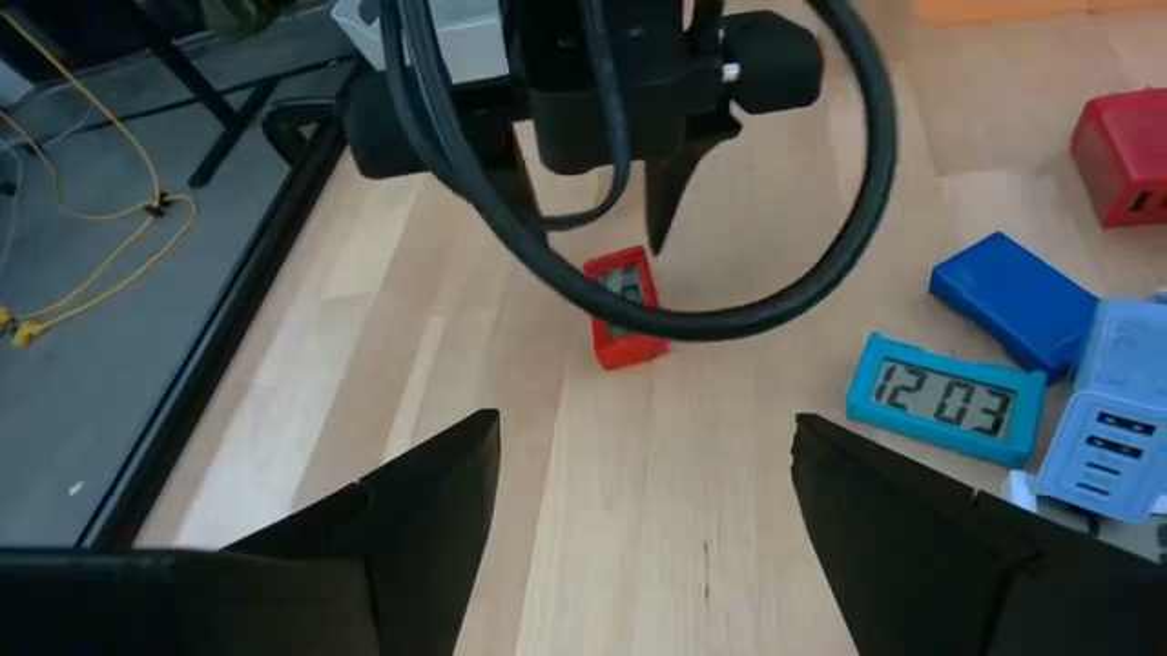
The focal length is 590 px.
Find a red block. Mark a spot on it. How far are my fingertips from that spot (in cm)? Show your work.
Where the fingertips would meet: at (643, 437), depth ≈ 11.0 cm
Red block: at (1127, 155), depth ≈ 24.3 cm
Ahead = object depth − fingertip depth = 24.3 − 11.0 = 13.3 cm
Right of the fingertips ≈ 21.4 cm
Down from the fingertips ≈ -9.3 cm
Distance = √(ahead² + right² + down²) = √(13.3² + 21.4² + (-9.3)²) = 26.9 cm
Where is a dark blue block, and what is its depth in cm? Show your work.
Position in the image: (1012, 299)
Opposite edges: (990, 336), (1042, 261)
Size in pixels = √((1042 − 990)² + (336 − 261)²) = 91 px
Real size ≈ 3.9 cm
Depth = focal length × real size / size in pixels = 590 × 3.9 / 91 = 25.3 cm
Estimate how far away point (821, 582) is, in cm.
21.4
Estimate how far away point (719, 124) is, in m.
0.24
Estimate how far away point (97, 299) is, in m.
2.21
